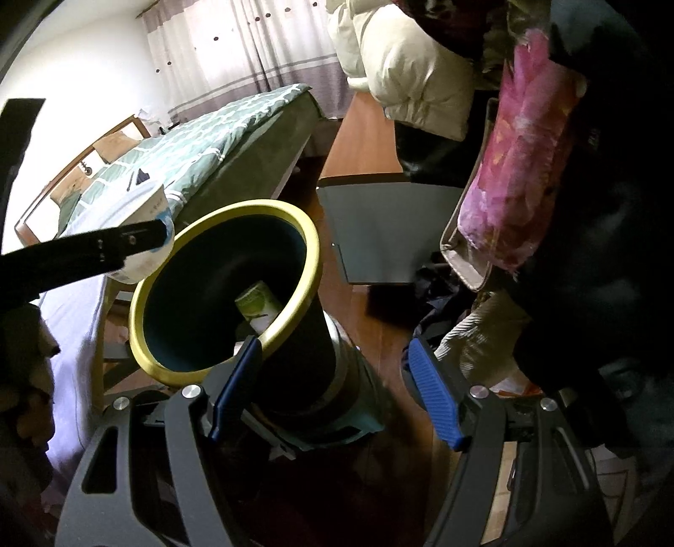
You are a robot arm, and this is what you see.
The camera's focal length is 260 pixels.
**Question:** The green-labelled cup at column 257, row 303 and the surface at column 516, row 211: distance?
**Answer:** 13.0 inches

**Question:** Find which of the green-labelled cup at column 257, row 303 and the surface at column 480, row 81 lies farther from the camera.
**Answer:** the green-labelled cup at column 257, row 303

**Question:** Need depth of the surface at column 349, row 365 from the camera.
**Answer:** 18.1 inches

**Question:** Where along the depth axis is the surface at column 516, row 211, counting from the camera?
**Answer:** 4.8 inches

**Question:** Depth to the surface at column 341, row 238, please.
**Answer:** 27.1 inches

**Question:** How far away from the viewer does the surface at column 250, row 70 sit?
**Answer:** 83.5 inches

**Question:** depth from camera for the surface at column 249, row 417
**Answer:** 22.6 inches

